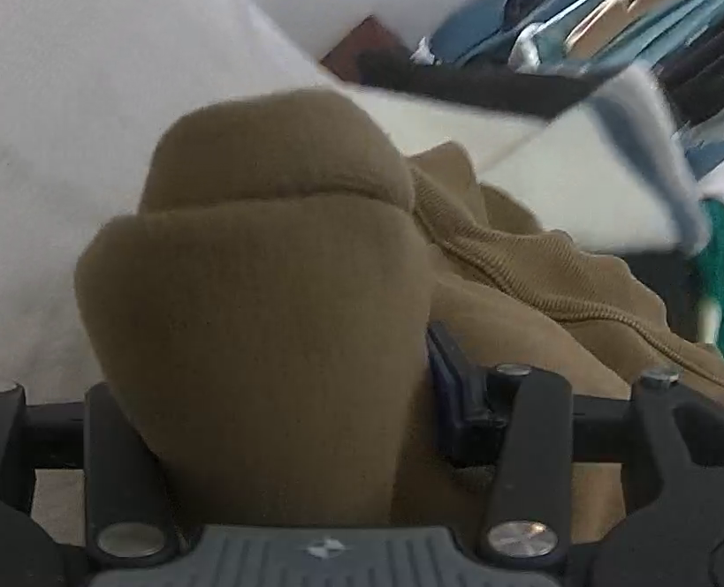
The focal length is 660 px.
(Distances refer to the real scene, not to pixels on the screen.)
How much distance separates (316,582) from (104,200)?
0.909ft

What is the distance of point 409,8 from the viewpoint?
2178mm

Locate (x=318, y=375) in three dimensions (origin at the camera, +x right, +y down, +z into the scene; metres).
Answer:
(-0.005, 0.011, 0.084)

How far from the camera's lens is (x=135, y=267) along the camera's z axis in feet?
0.264

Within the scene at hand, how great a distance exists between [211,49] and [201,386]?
1.524 feet

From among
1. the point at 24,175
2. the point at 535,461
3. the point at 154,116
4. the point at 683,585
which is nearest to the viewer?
the point at 683,585

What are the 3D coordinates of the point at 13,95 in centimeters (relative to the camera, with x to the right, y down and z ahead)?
(-17.1, -9.2, 28.1)

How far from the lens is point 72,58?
0.333 m

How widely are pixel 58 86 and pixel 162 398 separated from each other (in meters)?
0.292

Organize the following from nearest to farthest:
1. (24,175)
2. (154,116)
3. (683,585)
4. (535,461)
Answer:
(683,585)
(535,461)
(24,175)
(154,116)

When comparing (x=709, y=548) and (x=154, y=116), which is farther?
(x=154, y=116)

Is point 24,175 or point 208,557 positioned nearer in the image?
point 208,557

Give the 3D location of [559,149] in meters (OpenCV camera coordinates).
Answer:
(0.128, -0.090, 0.407)

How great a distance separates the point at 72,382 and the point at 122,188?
0.120 m

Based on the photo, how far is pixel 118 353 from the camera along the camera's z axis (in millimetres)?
83

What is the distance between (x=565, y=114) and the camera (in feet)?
1.380

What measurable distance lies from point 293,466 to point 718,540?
0.053m

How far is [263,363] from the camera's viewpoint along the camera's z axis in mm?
82

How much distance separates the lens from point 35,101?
0.292 m

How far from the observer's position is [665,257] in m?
0.446

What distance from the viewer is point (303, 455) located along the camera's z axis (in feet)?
0.277

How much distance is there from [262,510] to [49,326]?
188 millimetres

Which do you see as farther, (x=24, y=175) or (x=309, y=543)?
(x=24, y=175)
